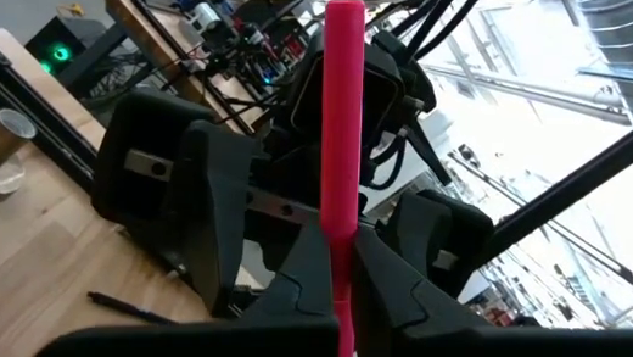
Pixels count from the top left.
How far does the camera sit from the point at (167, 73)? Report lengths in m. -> 1.49 metres.
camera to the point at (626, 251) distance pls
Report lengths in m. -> 3.70 metres.
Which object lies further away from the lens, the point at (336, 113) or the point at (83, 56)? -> The point at (83, 56).
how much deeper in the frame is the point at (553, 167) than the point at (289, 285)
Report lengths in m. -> 4.07 metres.
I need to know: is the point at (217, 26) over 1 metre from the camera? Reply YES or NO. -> YES.
